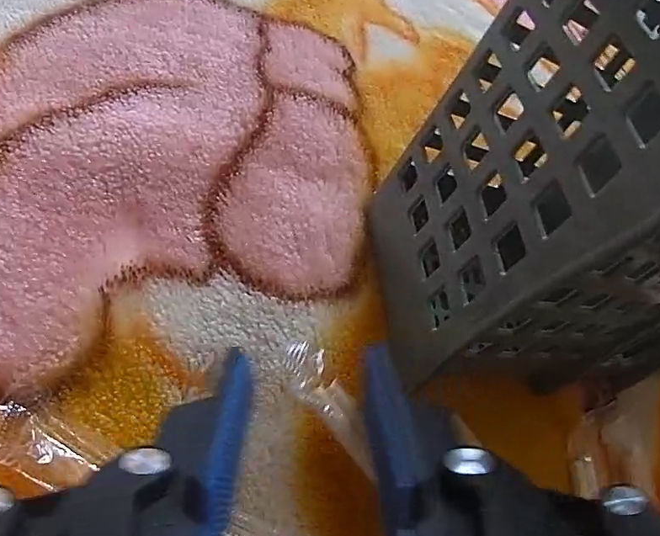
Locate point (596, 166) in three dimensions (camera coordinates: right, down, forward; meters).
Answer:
(0.051, -0.019, 0.089)

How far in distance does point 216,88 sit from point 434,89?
108 millimetres

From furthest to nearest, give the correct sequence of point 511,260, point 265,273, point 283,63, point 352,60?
point 352,60 → point 283,63 → point 265,273 → point 511,260

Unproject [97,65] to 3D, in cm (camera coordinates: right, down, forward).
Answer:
(-7.8, -6.8, 15.2)

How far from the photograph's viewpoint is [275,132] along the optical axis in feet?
0.560

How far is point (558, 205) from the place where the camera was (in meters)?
0.098

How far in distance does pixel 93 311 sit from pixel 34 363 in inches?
0.77

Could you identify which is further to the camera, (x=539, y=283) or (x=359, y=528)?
(x=359, y=528)

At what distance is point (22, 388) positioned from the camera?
0.099 metres

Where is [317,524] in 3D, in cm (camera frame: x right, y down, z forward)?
(-0.2, 6.2, 11.4)

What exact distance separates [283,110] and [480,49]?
79mm

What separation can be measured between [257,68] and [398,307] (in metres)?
0.104

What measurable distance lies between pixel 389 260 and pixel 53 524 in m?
0.116

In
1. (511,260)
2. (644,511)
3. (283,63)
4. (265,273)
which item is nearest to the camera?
(644,511)

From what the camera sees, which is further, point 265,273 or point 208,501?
point 265,273

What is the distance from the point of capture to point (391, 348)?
0.482 feet

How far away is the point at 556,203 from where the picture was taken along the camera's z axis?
3.91 inches

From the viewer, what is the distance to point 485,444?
0.145m

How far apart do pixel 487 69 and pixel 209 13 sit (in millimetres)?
123

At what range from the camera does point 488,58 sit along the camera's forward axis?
0.397ft

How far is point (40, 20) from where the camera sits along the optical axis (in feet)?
0.497

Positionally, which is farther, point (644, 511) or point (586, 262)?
point (586, 262)

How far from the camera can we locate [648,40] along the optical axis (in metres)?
0.074
